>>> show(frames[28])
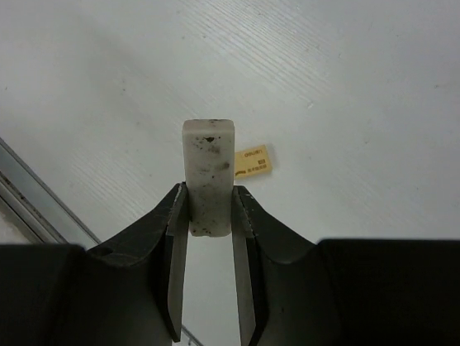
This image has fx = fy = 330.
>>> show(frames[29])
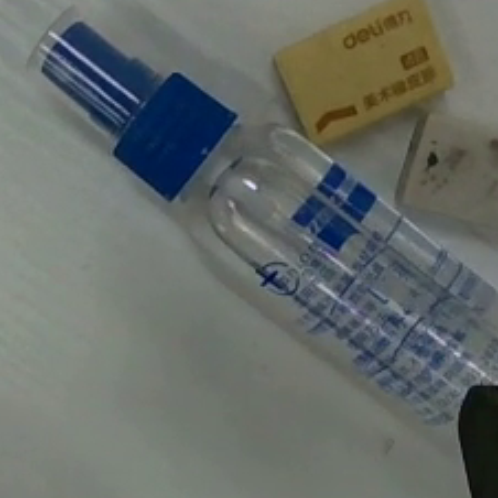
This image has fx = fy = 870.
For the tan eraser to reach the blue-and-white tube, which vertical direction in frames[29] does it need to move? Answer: Down
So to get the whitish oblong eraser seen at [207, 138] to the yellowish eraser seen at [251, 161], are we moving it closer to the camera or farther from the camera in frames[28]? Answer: Farther
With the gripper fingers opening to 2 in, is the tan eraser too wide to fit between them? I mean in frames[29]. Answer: No
